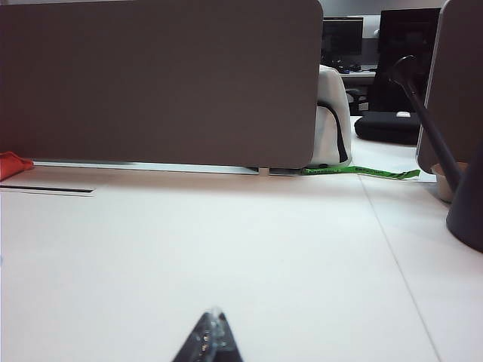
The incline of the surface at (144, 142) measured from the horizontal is 87 deg.
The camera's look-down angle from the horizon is 21 deg.
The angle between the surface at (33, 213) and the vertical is 90 deg.
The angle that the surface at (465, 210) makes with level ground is 82 deg.
